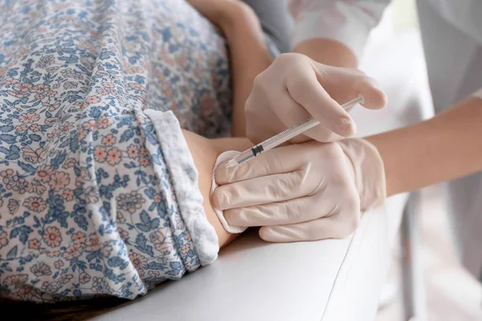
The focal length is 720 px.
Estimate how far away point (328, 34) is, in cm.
94.4
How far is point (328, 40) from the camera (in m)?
0.94
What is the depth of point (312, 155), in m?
0.72
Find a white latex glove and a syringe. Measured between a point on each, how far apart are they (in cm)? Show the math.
White latex glove: at (303, 190), depth ≈ 71.1 cm
Syringe: at (283, 137), depth ≈ 68.9 cm
Offset in the image plane ≈ 5.6 cm
Depth offset = 71.1 - 68.9 = 2.2 cm
Total distance = √(offset in the image plane² + depth offset²) = √(5.6² + 2.2²) = 6.0 cm
